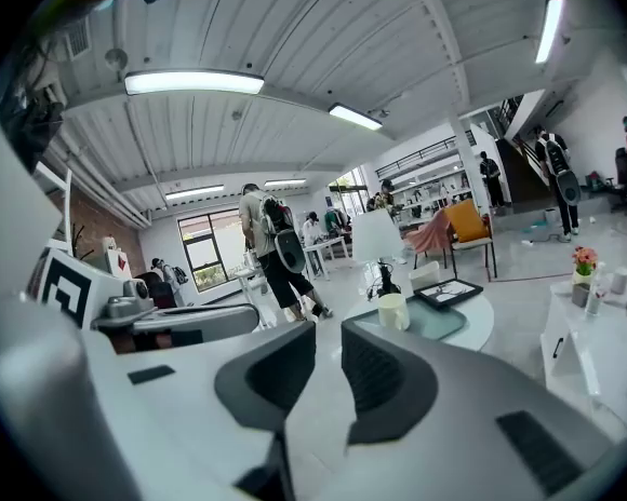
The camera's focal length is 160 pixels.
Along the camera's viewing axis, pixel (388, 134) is 9.7 ft out.
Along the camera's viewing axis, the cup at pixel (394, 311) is 1.3 ft out.
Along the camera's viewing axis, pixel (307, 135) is 8.7 ft out.
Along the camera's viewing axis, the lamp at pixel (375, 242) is 1.8 ft out.
